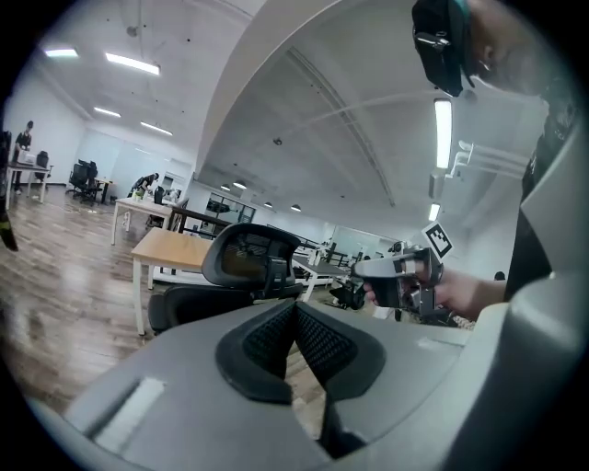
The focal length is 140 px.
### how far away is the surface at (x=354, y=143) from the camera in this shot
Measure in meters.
2.99

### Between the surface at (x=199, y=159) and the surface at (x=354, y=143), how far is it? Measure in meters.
4.21

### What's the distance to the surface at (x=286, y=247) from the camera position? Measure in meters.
0.53

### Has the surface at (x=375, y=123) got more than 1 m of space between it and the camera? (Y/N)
Y

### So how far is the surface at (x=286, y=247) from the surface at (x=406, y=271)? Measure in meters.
0.41

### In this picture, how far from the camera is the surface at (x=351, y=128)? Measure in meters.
2.42

